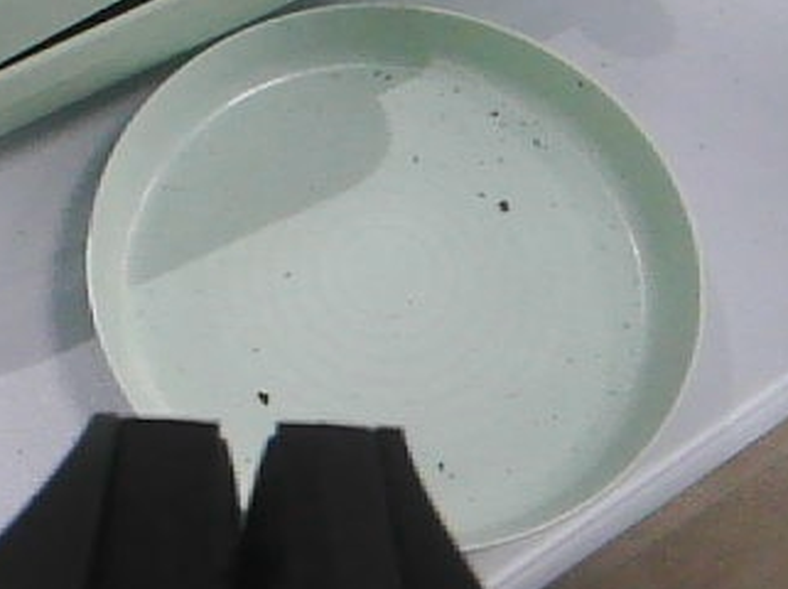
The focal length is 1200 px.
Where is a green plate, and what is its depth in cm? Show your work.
Location: (376, 214)
Edge pixels: (103, 175), (694, 348)
Span in pixels = √((694 − 103)² + (348 − 175)²) = 616 px
Physical span ≈ 18.4 cm
Distance = focal length × physical span ÷ span in pixels = 1200 × 18.4 ÷ 616 = 35.8 cm
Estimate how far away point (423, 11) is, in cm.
40.3
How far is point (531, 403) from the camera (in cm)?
35.7
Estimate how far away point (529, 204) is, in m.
0.389
